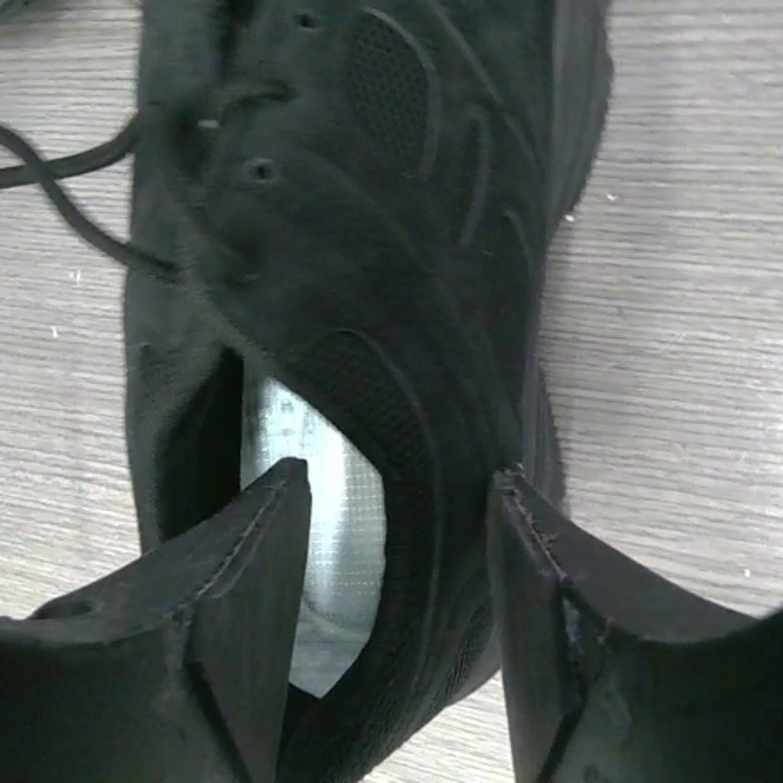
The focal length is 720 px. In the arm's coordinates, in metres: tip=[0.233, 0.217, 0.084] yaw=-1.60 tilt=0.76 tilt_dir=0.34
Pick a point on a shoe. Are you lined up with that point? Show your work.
Shoe: at (363, 137)
Where the gripper would land, going straight down: (394, 484)
Error right in the image ≈ -0.001 m
Error up in the image ≈ 0.066 m
Image right, in the arm's axes = (cos(yaw), sin(yaw)) = (cos(-1.60), sin(-1.60)) = (-0.029, -1.000)
Image up, in the arm's axes = (-sin(yaw), cos(yaw)) = (1.000, -0.029)
Move = error right * image right + error up * image up = -0.001 * (-0.029, -1.000) + 0.066 * (1.000, -0.029) = (0.066, -0.001) m
New position = tip + move = (0.233, 0.217) + (0.066, -0.001) = (0.299, 0.216) m
Length of the move = sqrt(0.066^2 + (-0.001)^2) = 0.066 m
Lined up (within 0.02 m)? 0.066 >= 0.02, so no
